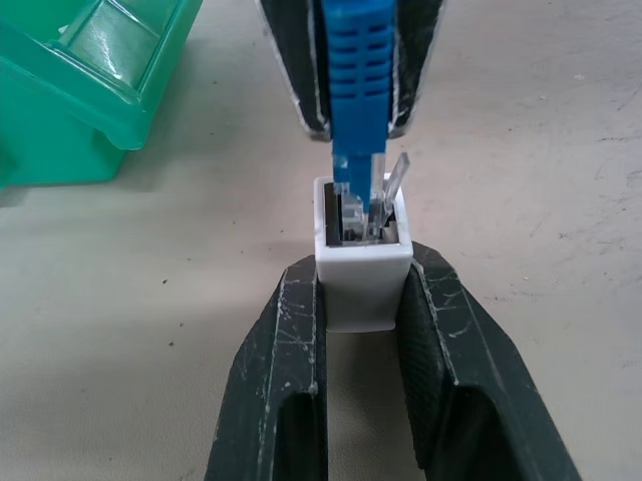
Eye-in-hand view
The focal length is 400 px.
Guess how far the white coupler at 363,281 is from the lens.
A) 0.037 meters
B) 0.079 meters
B
What distance is the spot at 312,397 from the camera at?
A) 0.027 meters
B) 0.058 meters
B
Check whether the distance from the camera to the spot at 354,115 exceeds 0.1 meters.
A) Yes
B) No
B
How far is the spot at 575,117 from me, looking through this camera?
A) 0.129 meters
B) 0.069 meters
A
how far apart the white coupler at 363,281 and the spot at 312,397
A) 0.014 meters
B) 0.056 meters
C) 0.028 meters
C
How far is the spot at 400,249 from where the picture was taken?
A) 0.403 meters
B) 0.131 meters
C) 0.230 meters
D) 0.075 meters
D
By what amount is the spot at 256,266 deeper than the spot at 404,248?
0.028 meters
